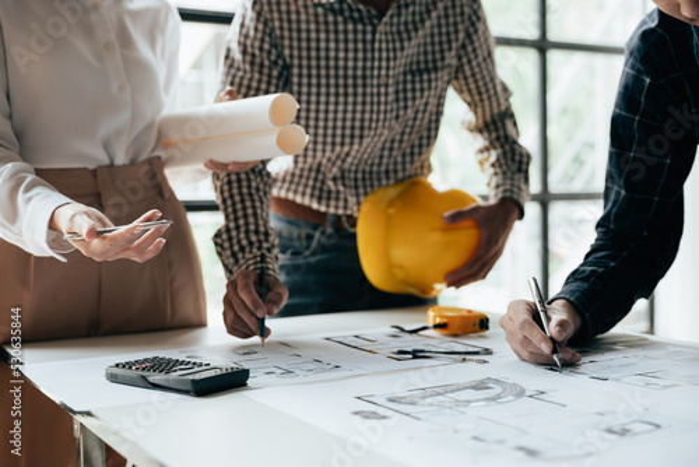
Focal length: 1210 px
Q: If I'm looking through this camera, how far away is the black calculator?
A: 5.0 feet from the camera.
Q: Work out how far the pencil at (262, 297) is from the camera's viewpoint.
A: The camera is 6.4 feet from the pencil at (262, 297).
Q: how about the black pen at (544, 319), is it farther than 7.5 feet from the camera
True or false?
A: False.
